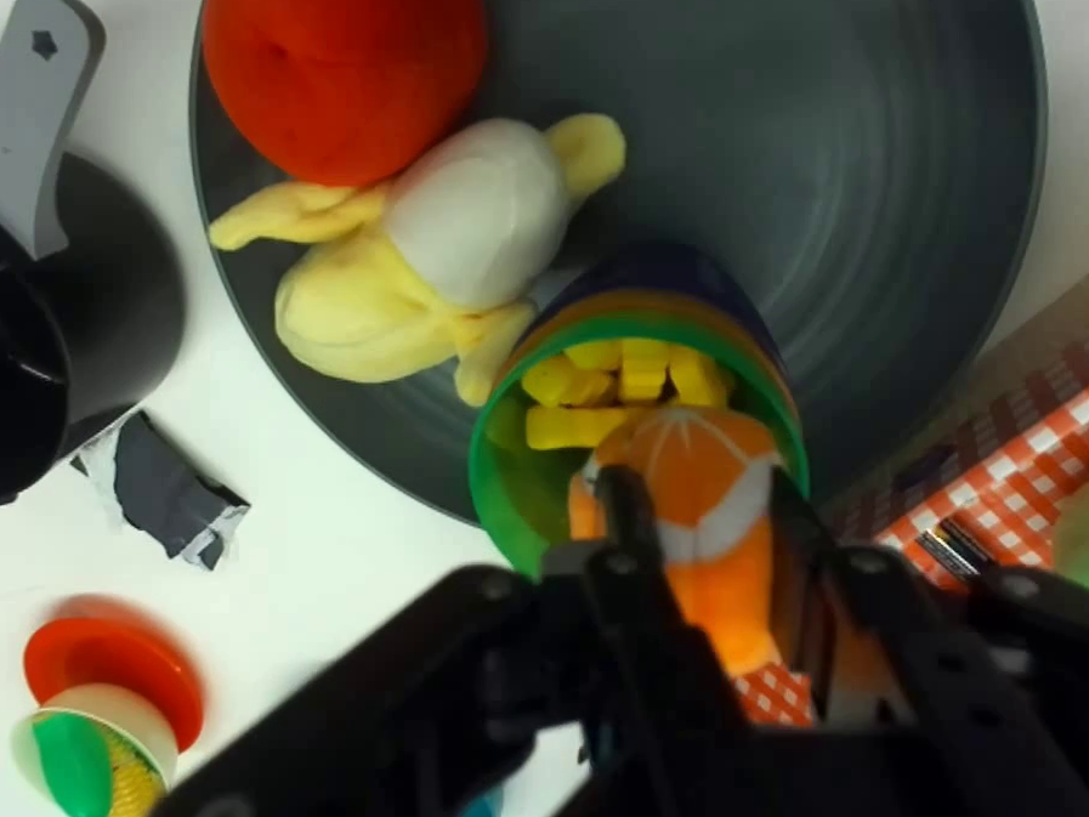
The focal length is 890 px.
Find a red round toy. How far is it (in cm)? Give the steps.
Pixel: (345, 52)
Endpoints: (210, 79), (478, 79)
Span in the image = 478 - 210 = 268 px
True span ≈ 7.2 cm
Depth = focal length × true span / span in the image = 890 × 7.2 / 268 = 23.9 cm
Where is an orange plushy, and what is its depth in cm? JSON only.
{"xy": [701, 453], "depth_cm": 16.2}
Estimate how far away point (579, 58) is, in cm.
27.8
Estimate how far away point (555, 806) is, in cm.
42.9
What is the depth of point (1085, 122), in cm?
25.9
